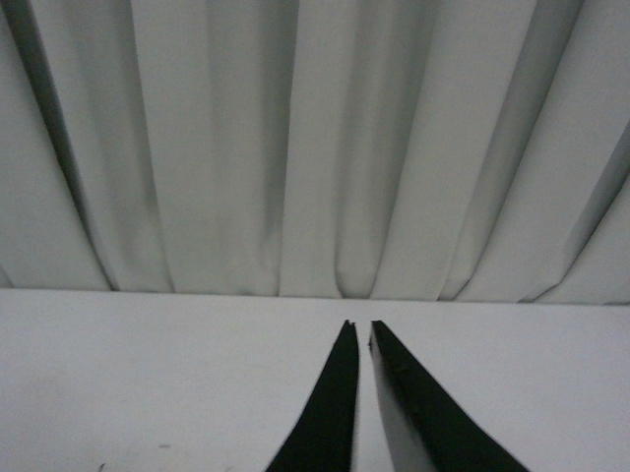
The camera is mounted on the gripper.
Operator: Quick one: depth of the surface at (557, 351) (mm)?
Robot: Approximately 504 millimetres
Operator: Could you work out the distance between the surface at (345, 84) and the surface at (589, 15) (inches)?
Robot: Approximately 8.3 inches
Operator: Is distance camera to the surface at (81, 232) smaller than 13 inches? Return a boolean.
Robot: False
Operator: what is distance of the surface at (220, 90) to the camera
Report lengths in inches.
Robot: Approximately 14.3 inches
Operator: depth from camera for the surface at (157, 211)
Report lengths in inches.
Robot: Approximately 18.0 inches
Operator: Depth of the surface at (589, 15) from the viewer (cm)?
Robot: Approximately 32.7 centimetres
